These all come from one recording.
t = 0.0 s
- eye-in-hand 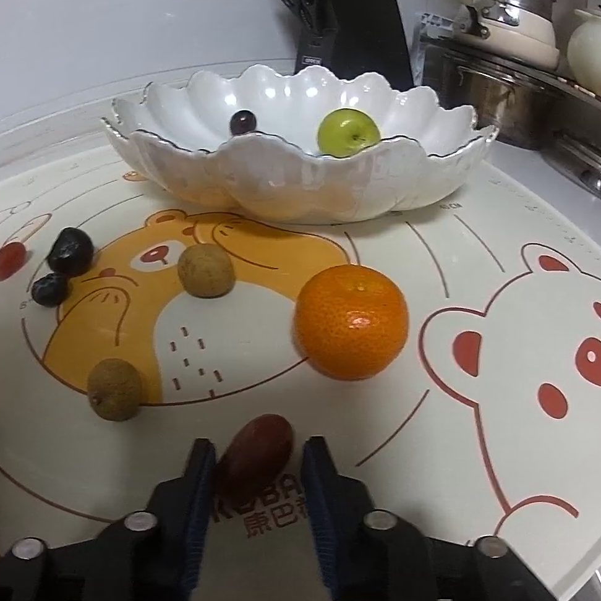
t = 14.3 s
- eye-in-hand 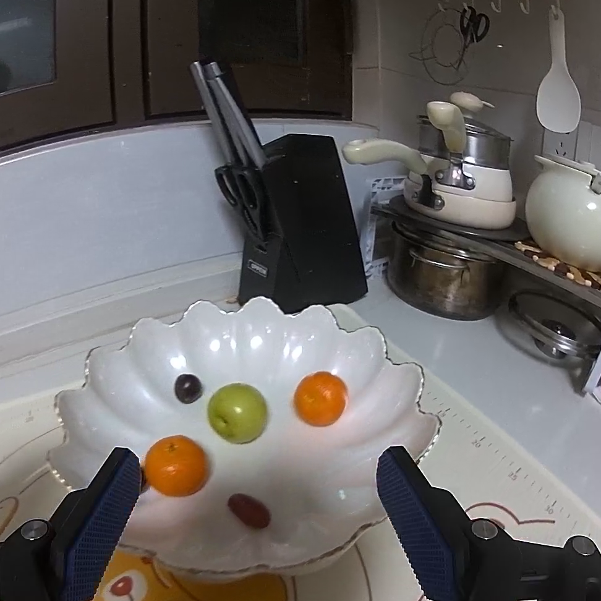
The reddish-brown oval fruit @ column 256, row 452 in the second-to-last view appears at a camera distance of 4.6 in.
